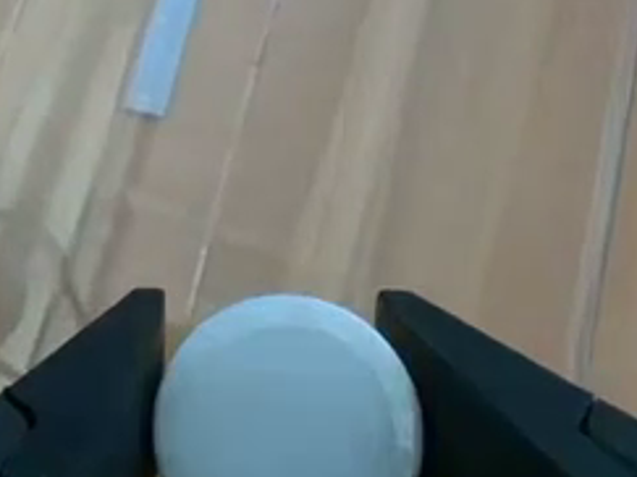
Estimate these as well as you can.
whether the spot at (373, 242) is farther from the viewer than the spot at (129, 418)
Answer:
yep
Find the distance between the spot at (200, 153) and the camera.
Answer:
195 millimeters
How far off is the spot at (237, 258) from whoever took this picture?
Answer:
193 millimeters
Is the spot at (318, 423) nearer than 200 millimeters to the camera or not?
Answer:
yep
Pick the farther one: the spot at (45, 163) or the spot at (106, 473).
Answer:
the spot at (45, 163)
